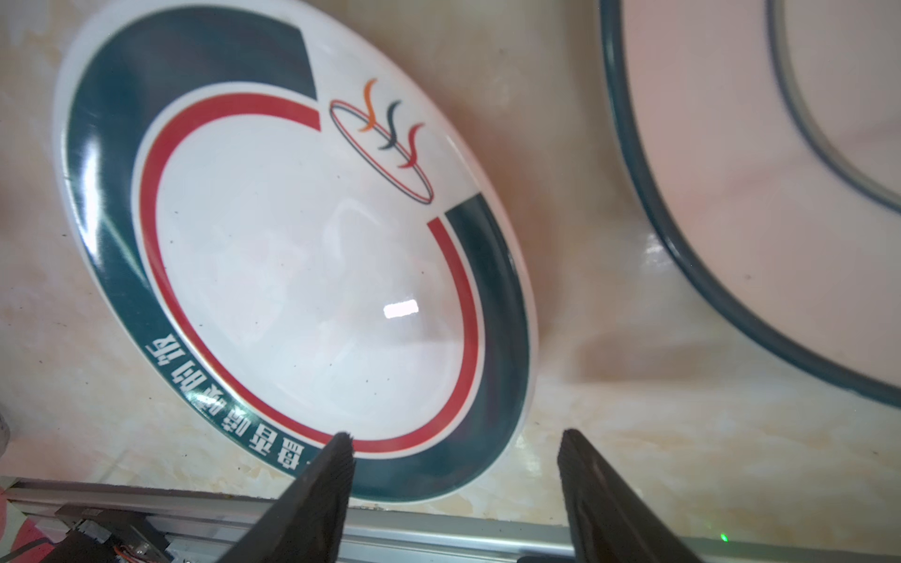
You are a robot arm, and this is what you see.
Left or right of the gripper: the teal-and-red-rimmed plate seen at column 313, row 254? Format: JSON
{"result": "left"}
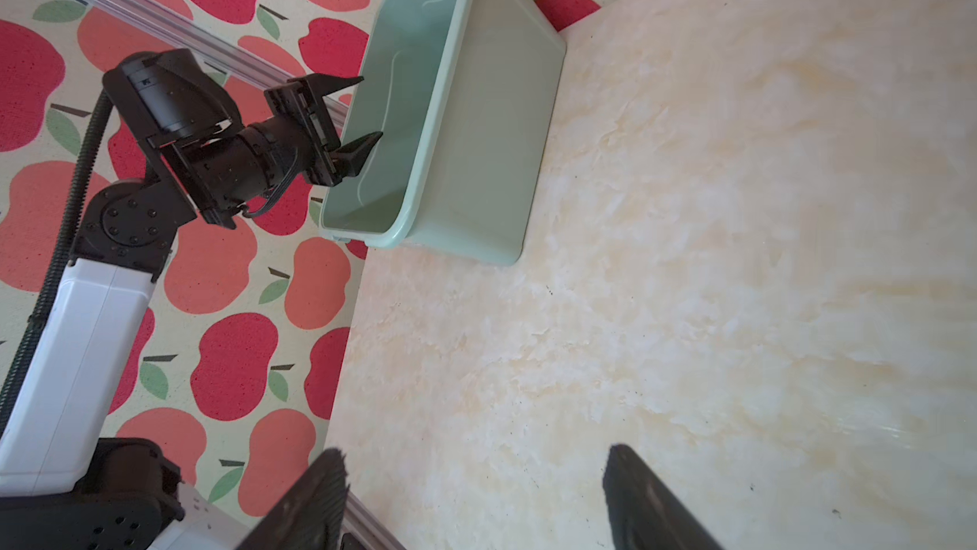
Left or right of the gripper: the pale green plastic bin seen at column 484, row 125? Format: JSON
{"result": "right"}
